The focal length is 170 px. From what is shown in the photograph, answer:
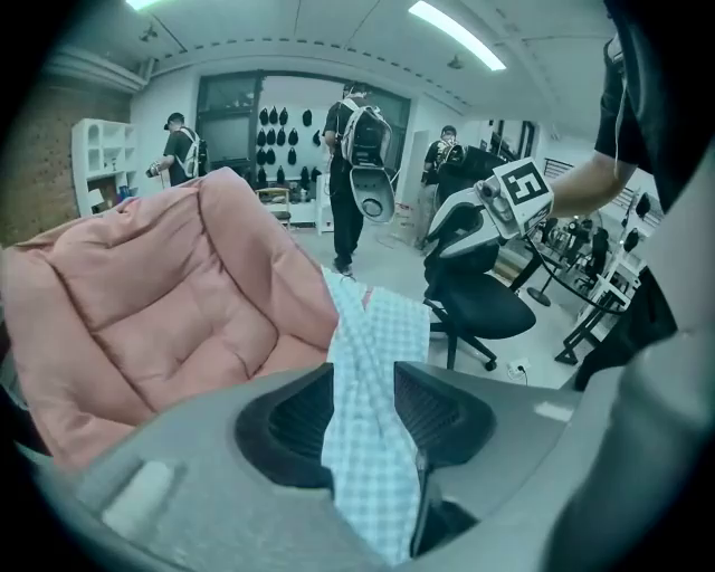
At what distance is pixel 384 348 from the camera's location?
0.29 meters

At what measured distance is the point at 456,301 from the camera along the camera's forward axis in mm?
631

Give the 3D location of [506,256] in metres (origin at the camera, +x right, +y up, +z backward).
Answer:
(2.130, 0.335, -2.006)

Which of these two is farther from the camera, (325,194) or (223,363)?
(325,194)

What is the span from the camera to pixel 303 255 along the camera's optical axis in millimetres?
423

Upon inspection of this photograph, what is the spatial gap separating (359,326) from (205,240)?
0.44 m

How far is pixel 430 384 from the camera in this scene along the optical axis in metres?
0.07

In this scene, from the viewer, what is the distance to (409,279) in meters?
1.62

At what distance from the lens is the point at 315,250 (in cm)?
195.2

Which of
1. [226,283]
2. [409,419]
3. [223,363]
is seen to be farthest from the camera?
[226,283]

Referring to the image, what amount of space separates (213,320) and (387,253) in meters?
1.94

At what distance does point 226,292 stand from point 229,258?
85 millimetres

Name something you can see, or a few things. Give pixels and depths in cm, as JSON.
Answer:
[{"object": "cloth", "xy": [375, 369], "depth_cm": 25.9}]

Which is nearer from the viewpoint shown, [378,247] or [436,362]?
[436,362]

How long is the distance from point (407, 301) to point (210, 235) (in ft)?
1.71

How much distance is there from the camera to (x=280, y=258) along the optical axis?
1.278ft

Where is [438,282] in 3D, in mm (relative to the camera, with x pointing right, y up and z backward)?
(341, -12, -702)

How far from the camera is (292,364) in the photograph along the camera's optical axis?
386 mm
